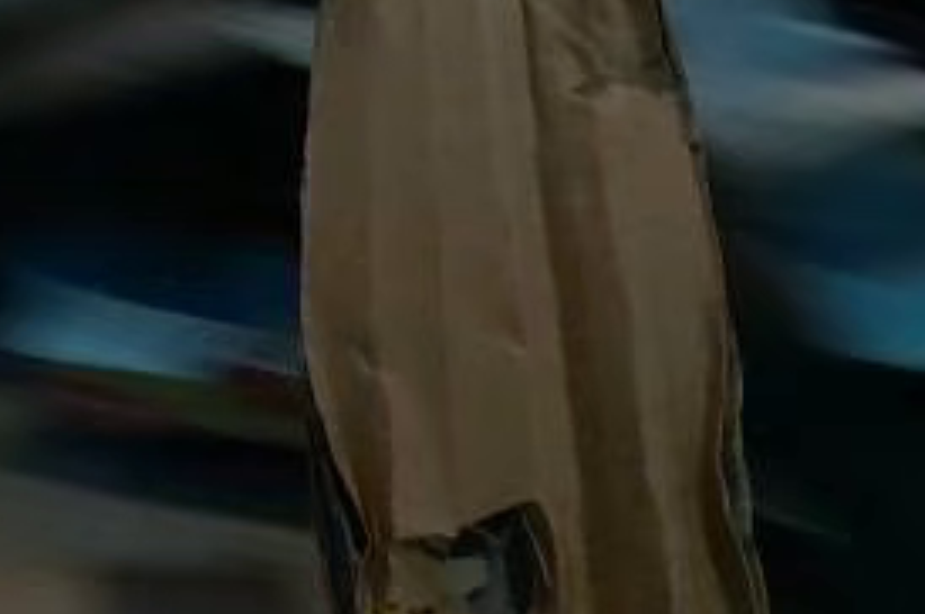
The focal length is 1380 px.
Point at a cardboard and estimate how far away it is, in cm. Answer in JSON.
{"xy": [518, 332], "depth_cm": 13.8}
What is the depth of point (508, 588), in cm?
12.9
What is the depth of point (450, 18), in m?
0.152
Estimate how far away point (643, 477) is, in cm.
13.2
